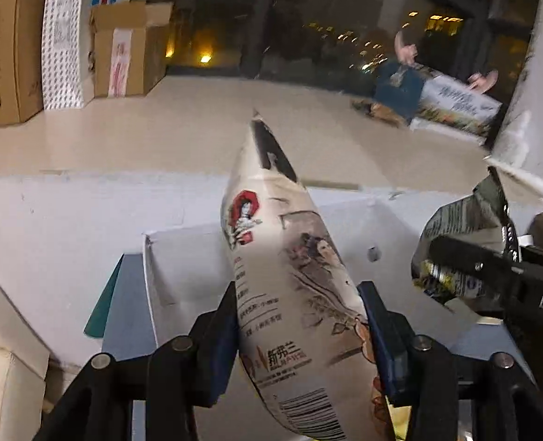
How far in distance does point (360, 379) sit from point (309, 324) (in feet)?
0.081

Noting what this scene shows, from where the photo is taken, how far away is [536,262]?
0.138 metres

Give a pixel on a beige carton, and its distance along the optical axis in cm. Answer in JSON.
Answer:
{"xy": [121, 54], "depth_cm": 46.3}

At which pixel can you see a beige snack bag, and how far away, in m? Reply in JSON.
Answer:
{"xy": [293, 296], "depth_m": 0.095}

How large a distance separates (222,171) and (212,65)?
0.564 m

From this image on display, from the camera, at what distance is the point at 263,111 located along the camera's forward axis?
0.529 metres

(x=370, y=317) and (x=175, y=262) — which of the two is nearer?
(x=370, y=317)

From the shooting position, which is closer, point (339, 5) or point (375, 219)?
point (375, 219)

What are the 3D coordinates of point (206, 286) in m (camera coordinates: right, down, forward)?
(-0.077, 0.076, 0.321)

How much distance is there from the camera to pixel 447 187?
404 millimetres

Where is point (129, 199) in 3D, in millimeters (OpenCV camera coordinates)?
(-176, -25, 322)

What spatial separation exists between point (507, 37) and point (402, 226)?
88.9cm

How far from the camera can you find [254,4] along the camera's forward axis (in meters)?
0.608

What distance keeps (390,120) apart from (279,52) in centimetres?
37.9

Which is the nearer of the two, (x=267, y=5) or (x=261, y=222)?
(x=261, y=222)

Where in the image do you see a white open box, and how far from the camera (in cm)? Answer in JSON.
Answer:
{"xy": [177, 264], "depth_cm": 28.5}

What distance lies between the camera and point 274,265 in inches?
4.10

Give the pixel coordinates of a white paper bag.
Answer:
(70, 13)

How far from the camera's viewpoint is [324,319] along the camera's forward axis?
0.288 ft

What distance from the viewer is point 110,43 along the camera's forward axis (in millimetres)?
440

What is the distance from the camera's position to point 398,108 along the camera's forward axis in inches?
26.38
